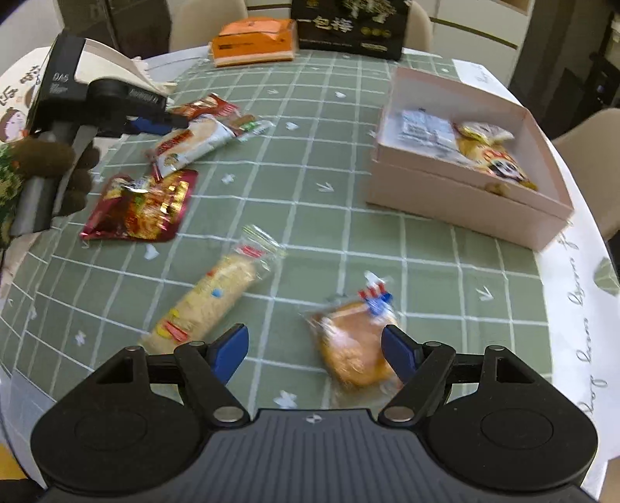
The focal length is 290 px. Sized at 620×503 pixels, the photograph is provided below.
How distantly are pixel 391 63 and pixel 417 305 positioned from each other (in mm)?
462

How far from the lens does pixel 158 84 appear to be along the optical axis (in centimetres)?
36.8

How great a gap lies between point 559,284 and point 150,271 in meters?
0.387

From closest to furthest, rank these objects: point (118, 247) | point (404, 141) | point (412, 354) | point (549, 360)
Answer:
point (412, 354) < point (549, 360) < point (118, 247) < point (404, 141)

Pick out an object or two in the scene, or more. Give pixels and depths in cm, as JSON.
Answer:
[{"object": "pink box", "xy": [465, 209], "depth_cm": 22.2}, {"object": "bun packet", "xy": [355, 344], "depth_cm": 17.1}]

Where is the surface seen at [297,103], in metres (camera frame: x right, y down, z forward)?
(-0.023, -0.211, 0.345)

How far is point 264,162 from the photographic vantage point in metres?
0.284

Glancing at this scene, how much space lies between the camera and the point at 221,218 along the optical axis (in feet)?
0.820

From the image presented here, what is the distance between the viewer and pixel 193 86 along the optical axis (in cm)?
39.6

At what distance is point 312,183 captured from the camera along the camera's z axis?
0.882ft

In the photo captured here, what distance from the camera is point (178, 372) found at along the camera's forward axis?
0.266 ft

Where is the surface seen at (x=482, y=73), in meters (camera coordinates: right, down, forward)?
(0.342, -0.381, 0.421)

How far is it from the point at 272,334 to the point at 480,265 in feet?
0.596

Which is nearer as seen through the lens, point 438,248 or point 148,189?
point 438,248

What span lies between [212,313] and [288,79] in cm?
37.5

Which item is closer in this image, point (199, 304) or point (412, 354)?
point (412, 354)

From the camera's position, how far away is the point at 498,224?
0.726ft

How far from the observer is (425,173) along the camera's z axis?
0.676 ft
